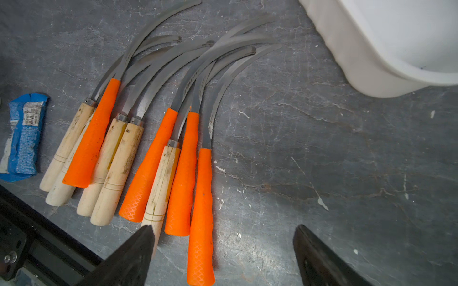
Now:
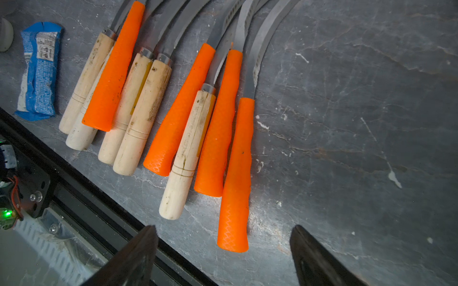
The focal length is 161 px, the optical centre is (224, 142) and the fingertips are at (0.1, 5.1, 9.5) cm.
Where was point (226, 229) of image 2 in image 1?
[193, 266]
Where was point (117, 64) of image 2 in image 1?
[96, 130]
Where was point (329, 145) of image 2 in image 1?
[271, 180]
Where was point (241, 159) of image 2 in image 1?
[203, 200]
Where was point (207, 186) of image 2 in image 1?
[175, 227]
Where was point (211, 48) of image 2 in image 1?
[174, 111]
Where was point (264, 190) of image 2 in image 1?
[225, 224]
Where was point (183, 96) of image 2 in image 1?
[153, 150]
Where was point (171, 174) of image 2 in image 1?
[143, 220]
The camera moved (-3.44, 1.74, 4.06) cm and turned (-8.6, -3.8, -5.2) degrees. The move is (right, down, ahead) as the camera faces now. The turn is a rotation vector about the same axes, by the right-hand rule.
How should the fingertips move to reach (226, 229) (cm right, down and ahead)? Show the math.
In image 1: (193, 266)
Lens distortion: small
Corrected for the turn = (193, 266) rotated by (8.6, 3.8, 5.2) degrees = (197, 228)
Shift in x = 197 - 226 = -29 px
Pixels from centre = 197 - 224 = -27 px
Depth = (focal length * move right - pixels from centre * move ahead) / shift = (161 * (-3.44) - (-27) * 4.06) / (-29) = (-553.84 - (-109.62)) / (-29) = -444.22 / (-29) = 15.3 cm
Right of the camera: about 0.2 cm
Down from the camera: about 7.7 cm
Offset = (right, down, depth) - fingertips = (0.2, 7.7, 15.3) - (0.1, 5.1, 9.5) = (0.1, 2.6, 5.8) cm
Is that point where the fingertips would close? no
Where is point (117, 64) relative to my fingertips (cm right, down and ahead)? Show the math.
In image 1: (96, 130)
Lens distortion: small, but non-square pixels can throw off triangulation
Estimated depth: about 17.5 cm
Right of the camera: about -11.7 cm
Down from the camera: about -8.0 cm
Offset = (right, down, depth) - fingertips = (-11.7, -8.0, 17.5) - (0.1, 5.1, 9.5) = (-11.8, -13.1, 8.0) cm
Is that point where the fingertips would close? no
